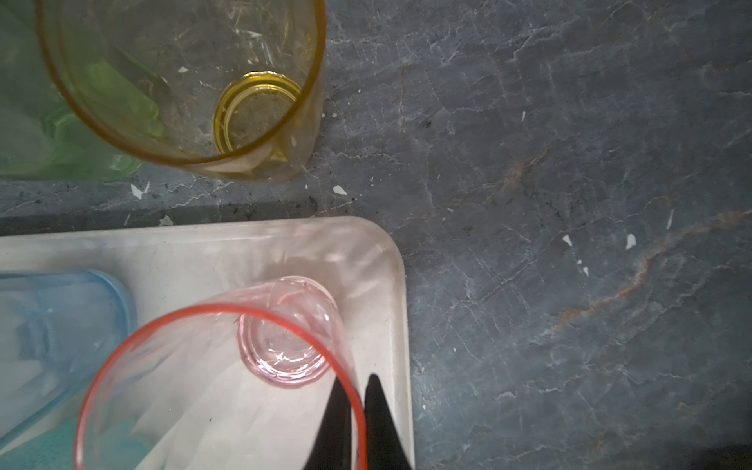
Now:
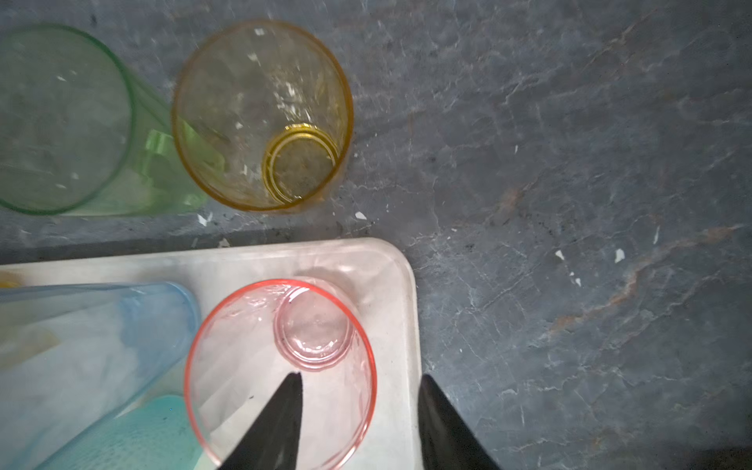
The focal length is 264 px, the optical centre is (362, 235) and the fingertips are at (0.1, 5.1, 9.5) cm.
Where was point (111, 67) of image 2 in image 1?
out of view
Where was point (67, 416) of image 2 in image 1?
out of view
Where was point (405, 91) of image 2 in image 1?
[396, 38]
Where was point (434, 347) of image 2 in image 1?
[424, 346]
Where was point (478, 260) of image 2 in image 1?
[477, 245]
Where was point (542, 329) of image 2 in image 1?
[545, 325]
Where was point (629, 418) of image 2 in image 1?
[633, 419]
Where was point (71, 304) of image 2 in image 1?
out of view
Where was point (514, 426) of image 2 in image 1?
[511, 433]
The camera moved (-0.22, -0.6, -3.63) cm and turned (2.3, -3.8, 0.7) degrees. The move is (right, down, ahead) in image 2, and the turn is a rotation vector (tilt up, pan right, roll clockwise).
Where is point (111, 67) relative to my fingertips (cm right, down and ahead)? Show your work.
In image 1: out of view, so can't triangulate
Depth ≈ 12.8 cm
Right of the camera ≈ -12.2 cm
Down from the camera ≈ -7.6 cm
Offset = (right, down, depth) - fingertips = (-12.2, -7.6, 12.8) - (0.1, 5.1, 9.5) = (-12.3, -12.7, 3.3) cm
Between the fingers? no
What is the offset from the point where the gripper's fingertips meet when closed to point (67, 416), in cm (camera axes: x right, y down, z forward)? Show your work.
In image 1: out of view, so can't triangulate
Depth ≈ 10.5 cm
Right of the camera ≈ -11.8 cm
Down from the camera ≈ 6.8 cm
Offset = (right, down, depth) - fingertips = (-11.8, 6.8, 10.5) - (0.1, 5.1, 9.5) = (-11.9, 1.7, 1.0) cm
Between the fingers? no
